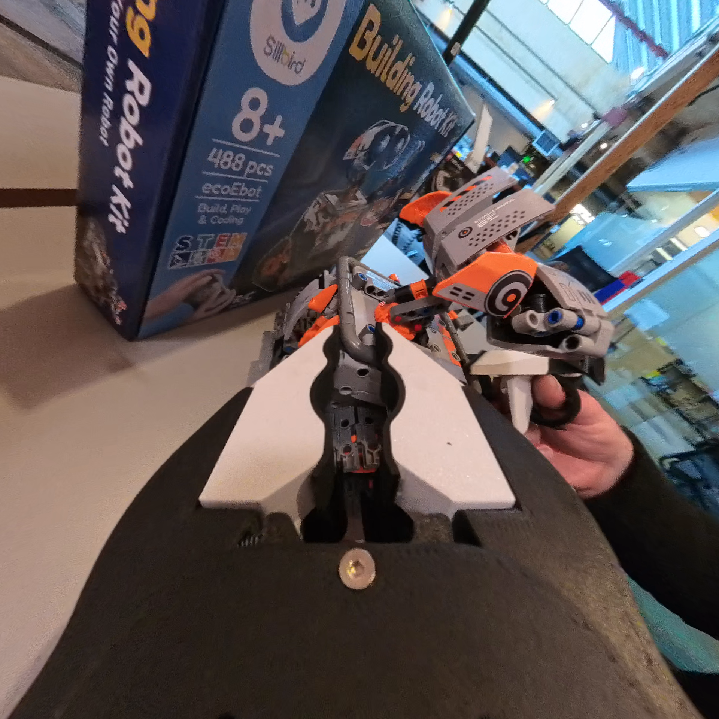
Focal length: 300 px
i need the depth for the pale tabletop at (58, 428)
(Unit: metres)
0.15 metres
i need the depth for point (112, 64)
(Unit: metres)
0.12 metres
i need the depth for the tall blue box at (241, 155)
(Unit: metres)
0.14 metres
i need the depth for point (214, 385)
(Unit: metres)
0.21 metres
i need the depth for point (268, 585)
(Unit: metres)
0.05 metres
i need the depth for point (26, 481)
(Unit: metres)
0.13 metres
